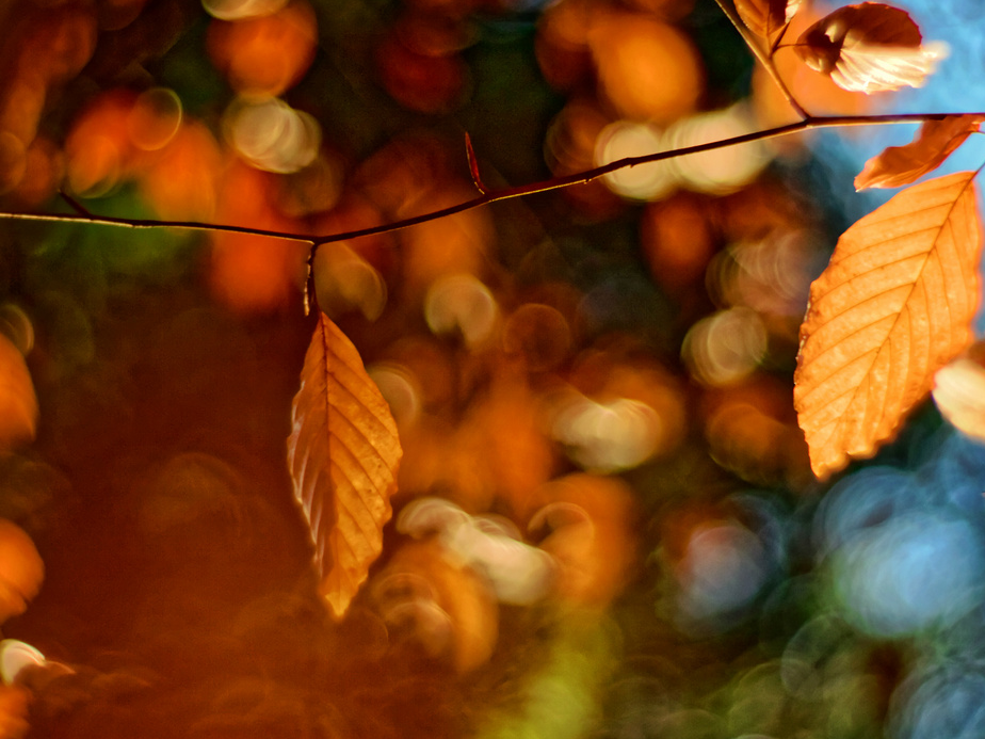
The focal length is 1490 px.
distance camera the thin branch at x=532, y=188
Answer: about 0.307 m
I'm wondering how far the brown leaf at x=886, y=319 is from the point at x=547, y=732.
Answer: about 0.109 m
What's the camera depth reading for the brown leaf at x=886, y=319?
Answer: about 0.293 m
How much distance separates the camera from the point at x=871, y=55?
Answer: about 0.296 m
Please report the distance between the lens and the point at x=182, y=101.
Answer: about 0.309 m
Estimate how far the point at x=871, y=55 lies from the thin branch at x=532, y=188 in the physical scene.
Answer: about 0.073 m
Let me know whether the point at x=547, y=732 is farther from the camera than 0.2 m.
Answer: yes
